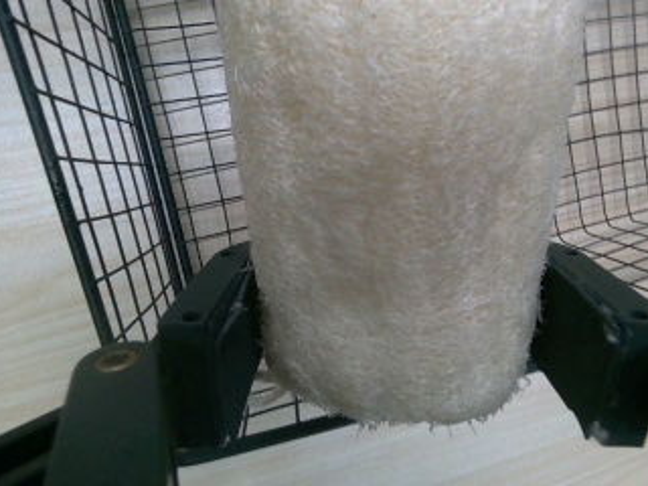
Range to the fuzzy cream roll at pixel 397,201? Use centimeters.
5.5 centimeters
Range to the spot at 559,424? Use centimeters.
21.4 centimeters
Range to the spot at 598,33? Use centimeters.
19.0 centimeters
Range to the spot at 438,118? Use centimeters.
5.2 centimeters
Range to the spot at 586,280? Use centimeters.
7.4 centimeters
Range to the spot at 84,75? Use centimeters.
16.3 centimeters
